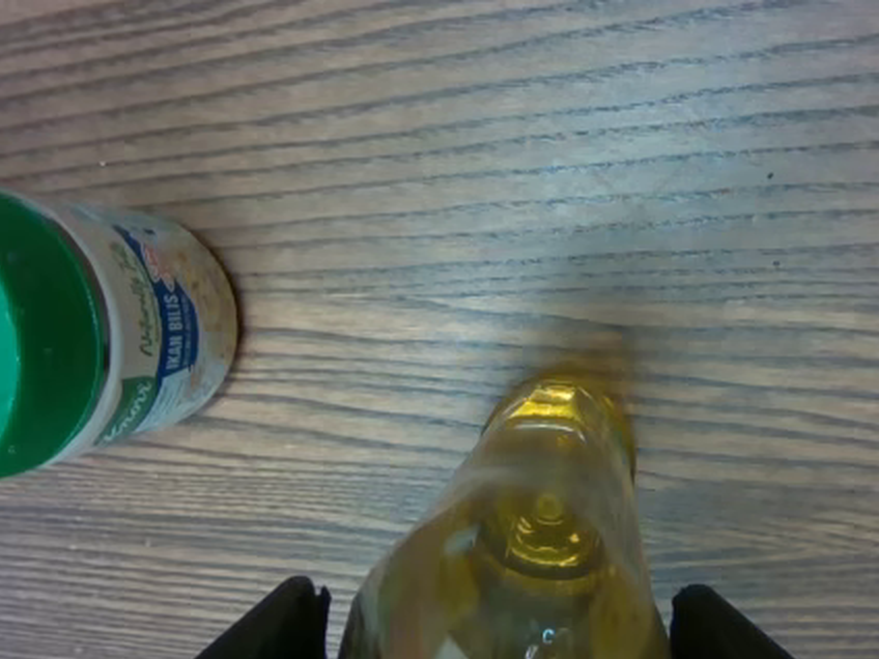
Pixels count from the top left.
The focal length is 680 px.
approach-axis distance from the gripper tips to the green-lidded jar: 5.5 centimeters
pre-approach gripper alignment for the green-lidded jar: left 9.4 centimeters, up 2.6 centimeters
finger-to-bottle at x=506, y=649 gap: 2.1 centimeters
